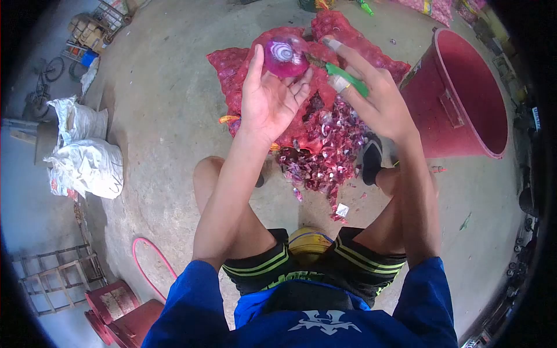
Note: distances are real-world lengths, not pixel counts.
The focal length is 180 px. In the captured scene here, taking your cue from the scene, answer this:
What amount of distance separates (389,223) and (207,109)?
3.200 ft

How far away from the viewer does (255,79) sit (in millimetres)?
220

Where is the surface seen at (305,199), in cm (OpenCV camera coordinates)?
(15.4, 11.5, 80.8)

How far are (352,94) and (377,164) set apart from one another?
23.84 inches

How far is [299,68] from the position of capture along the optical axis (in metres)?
0.220

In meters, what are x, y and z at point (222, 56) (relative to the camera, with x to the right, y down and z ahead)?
(-0.244, -0.586, 0.727)

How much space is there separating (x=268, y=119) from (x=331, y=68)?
0.392ft

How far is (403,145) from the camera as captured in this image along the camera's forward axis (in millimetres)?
204

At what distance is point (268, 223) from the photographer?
0.855 m

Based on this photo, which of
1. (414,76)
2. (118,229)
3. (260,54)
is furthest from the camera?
(118,229)

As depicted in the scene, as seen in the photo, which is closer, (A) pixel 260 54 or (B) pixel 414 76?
(A) pixel 260 54

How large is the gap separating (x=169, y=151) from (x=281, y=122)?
92.0cm

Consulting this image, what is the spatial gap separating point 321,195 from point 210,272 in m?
0.618

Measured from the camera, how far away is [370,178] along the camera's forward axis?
71.7 centimetres

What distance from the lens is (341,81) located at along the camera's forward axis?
199 mm

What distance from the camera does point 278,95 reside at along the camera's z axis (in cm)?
27.6

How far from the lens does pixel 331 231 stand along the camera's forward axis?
784 mm

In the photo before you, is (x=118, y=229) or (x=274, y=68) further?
(x=118, y=229)

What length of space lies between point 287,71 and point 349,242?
41.8 centimetres

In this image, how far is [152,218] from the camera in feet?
3.255

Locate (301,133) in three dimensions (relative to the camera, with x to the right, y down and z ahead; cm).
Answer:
(11.9, -16.2, 69.9)

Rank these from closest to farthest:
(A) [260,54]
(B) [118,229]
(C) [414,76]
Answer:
(A) [260,54] < (C) [414,76] < (B) [118,229]

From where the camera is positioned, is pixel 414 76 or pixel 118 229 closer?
pixel 414 76
